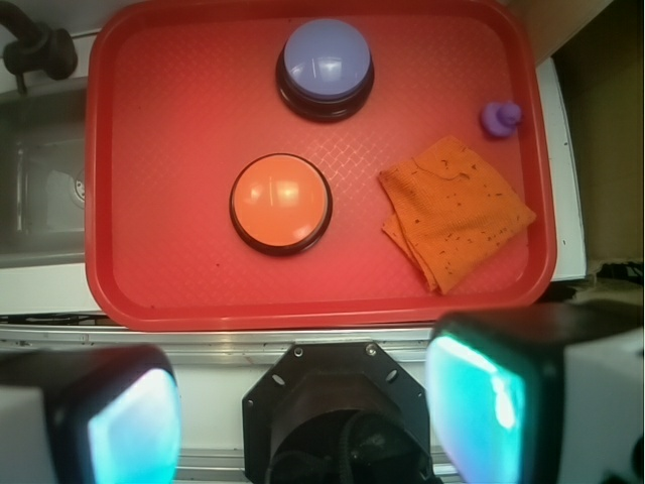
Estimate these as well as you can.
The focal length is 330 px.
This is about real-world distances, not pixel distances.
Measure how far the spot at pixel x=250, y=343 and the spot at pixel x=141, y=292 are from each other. 11.3 cm
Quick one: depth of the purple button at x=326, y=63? 29.3 cm
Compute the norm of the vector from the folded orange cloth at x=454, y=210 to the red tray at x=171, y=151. 27.2 cm
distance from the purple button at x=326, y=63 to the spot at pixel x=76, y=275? 31.1 cm
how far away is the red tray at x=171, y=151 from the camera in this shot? 31.8 cm
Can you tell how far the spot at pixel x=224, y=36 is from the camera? 32.8 cm
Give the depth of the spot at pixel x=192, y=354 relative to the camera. 30.5 cm
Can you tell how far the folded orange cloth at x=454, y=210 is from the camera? 30.0 cm
